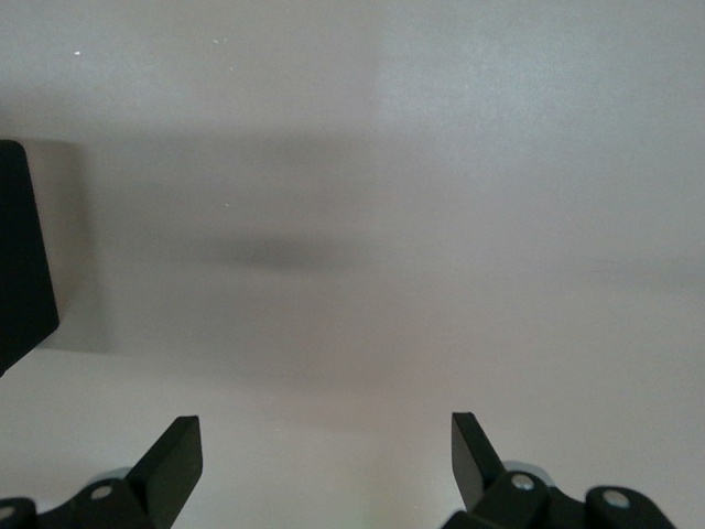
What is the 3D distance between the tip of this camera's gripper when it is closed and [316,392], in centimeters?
37.1

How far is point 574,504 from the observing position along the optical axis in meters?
0.103

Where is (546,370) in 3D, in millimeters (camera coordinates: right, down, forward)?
(218, 119, 483)

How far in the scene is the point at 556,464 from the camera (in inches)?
20.65

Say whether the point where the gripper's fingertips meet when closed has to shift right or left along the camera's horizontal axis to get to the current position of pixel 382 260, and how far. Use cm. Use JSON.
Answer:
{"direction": "right", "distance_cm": 4.0}

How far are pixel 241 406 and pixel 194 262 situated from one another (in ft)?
0.636

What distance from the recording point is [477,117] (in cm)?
40.2

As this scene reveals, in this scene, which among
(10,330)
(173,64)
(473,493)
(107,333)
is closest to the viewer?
(473,493)

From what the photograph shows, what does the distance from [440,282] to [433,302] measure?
0.024 m

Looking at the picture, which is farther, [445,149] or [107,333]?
[107,333]

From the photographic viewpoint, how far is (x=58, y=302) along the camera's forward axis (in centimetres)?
51.1

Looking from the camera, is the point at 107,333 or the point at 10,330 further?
the point at 107,333

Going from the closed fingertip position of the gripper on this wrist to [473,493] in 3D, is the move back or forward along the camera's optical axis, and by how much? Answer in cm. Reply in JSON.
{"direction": "back", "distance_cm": 4.0}

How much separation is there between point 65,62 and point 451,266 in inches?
17.30

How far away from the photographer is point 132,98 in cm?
42.4

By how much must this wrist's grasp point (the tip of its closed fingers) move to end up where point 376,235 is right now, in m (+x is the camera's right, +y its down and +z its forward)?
(0.033, -0.092, 0.284)

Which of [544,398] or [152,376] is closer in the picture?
[544,398]

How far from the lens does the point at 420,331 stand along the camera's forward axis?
18.92 inches

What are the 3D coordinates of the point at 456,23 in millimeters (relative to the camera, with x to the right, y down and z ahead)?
(90, -216, 377)

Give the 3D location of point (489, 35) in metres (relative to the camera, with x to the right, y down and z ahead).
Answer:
(0.120, -0.206, 0.378)

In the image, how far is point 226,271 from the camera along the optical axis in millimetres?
478

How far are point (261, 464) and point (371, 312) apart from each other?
272 mm

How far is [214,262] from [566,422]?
1.483 ft

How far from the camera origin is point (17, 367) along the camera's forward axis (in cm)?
54.9

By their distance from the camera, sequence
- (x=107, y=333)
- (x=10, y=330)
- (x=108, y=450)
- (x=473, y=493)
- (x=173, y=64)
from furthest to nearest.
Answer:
(x=108, y=450), (x=107, y=333), (x=10, y=330), (x=173, y=64), (x=473, y=493)

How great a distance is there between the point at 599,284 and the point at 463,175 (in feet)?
0.613

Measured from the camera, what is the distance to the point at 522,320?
465 mm
